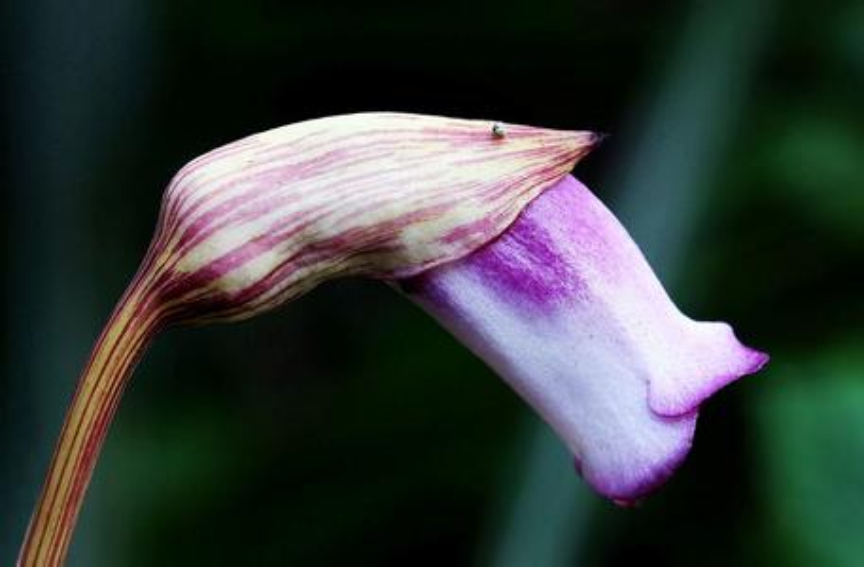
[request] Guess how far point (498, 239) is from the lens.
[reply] 14.2 cm
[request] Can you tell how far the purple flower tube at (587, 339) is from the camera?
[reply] 14.3 cm
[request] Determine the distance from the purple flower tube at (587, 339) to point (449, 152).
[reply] 1.3 cm
